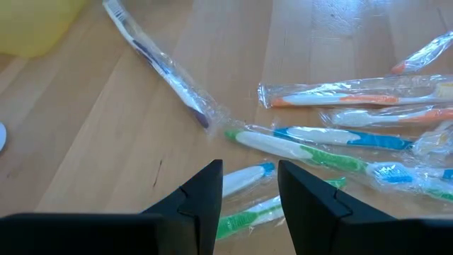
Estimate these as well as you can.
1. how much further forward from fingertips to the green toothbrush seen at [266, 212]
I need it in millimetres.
32 millimetres
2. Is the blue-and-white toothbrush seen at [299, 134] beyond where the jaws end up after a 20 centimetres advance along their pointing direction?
no
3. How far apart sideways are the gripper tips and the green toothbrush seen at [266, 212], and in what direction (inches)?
0.6 inches right
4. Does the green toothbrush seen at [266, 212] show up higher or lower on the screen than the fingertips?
lower
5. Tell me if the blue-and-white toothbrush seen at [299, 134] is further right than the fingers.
yes
